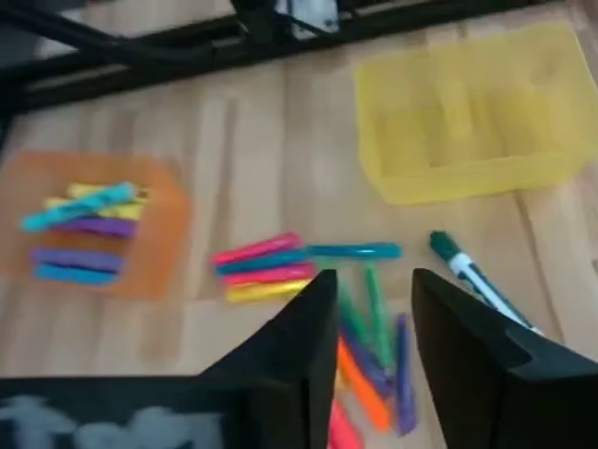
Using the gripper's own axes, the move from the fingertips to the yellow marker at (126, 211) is 9.0 in left, 3.1 in down and 11.3 in forward.
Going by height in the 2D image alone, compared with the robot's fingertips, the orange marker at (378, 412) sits lower.
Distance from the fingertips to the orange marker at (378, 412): 8.9 in.
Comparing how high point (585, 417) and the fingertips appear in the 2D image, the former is lower.
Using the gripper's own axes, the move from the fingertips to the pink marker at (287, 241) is 2.4 in left, 3.6 in down and 9.6 in forward.
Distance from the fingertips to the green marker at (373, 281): 9.3 in.
